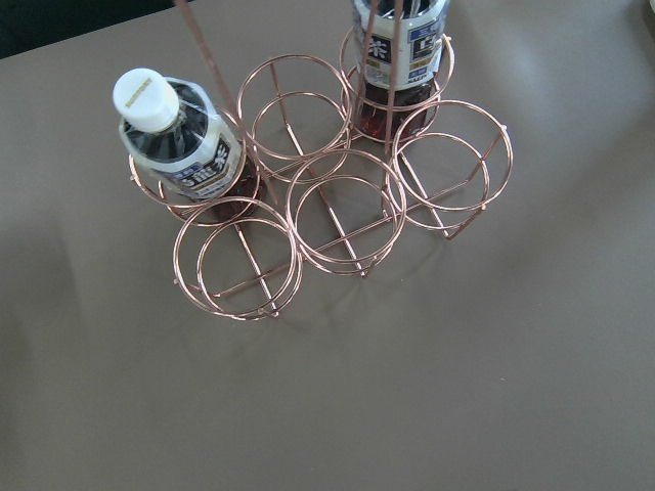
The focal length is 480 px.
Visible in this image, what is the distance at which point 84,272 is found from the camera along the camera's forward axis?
1.488 feet

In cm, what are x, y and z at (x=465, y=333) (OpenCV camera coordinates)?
(12.5, 7.8, 43.5)

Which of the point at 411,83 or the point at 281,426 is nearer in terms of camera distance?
the point at 411,83

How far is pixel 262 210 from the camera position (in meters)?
0.462

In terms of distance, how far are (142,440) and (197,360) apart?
0.083 metres

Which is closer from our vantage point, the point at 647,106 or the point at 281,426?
the point at 281,426

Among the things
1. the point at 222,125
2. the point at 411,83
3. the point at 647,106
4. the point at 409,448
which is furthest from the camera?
the point at 647,106

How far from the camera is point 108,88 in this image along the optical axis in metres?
0.491

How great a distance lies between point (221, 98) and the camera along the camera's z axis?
48.6 centimetres

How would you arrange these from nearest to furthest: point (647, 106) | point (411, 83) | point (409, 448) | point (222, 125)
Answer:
point (222, 125)
point (411, 83)
point (409, 448)
point (647, 106)

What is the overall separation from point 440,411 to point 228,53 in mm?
410

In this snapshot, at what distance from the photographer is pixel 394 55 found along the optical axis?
323 mm

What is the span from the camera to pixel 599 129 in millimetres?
471

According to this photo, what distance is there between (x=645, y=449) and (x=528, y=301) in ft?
0.522

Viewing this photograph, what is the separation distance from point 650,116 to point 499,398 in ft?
1.047

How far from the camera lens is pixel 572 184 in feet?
1.512

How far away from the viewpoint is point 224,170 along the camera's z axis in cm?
33.1

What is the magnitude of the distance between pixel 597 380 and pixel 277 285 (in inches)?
11.84

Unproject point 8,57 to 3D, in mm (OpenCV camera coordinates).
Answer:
(-337, -201, 499)

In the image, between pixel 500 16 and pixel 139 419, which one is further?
pixel 500 16

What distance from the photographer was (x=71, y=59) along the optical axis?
49.8 centimetres

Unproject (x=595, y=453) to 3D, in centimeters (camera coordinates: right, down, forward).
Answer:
(23.3, 17.9, 41.3)

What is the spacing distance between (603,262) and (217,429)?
1.268 ft
